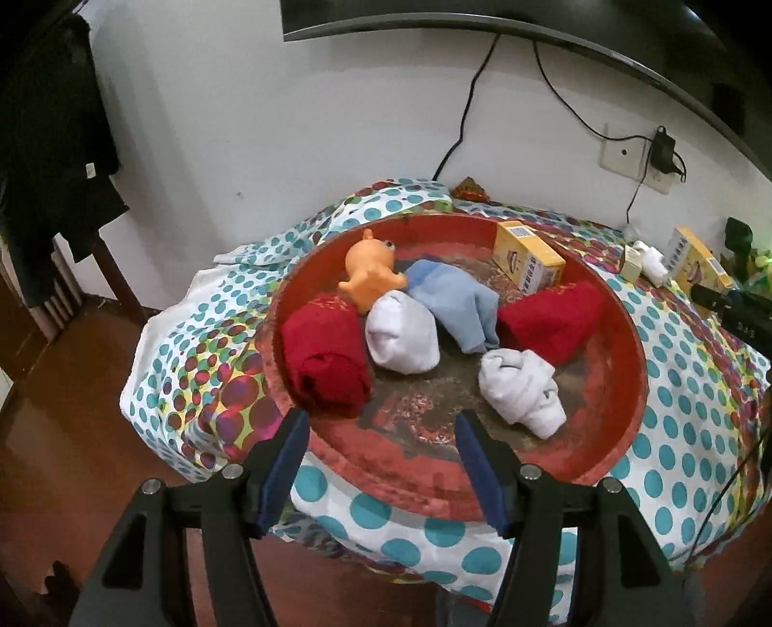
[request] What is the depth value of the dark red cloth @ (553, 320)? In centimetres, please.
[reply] 20.1 centimetres.
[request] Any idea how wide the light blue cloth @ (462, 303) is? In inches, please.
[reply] 1.7 inches.
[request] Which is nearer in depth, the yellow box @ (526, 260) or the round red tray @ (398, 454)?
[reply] The round red tray.
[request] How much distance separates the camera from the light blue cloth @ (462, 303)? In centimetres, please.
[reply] 20.9 centimetres.
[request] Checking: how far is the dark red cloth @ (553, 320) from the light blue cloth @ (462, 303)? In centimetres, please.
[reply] 7.5 centimetres.
